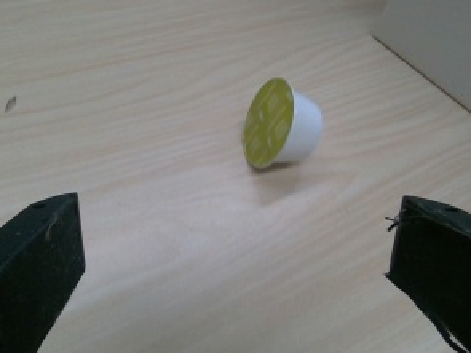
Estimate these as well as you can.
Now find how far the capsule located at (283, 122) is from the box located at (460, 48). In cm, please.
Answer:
18.3 cm.
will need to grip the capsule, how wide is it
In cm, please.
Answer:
4.6 cm.
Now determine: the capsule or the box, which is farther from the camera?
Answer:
The box.
